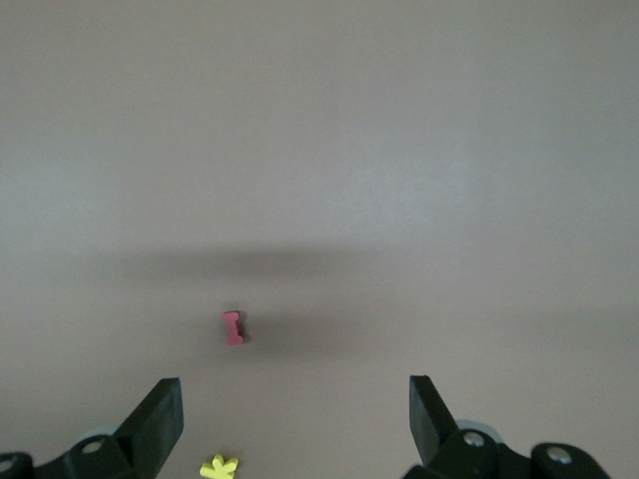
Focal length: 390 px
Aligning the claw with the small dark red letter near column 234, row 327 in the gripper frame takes 2.8in to the left and 1.8in down.
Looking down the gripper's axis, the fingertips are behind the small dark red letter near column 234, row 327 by 7.8in.
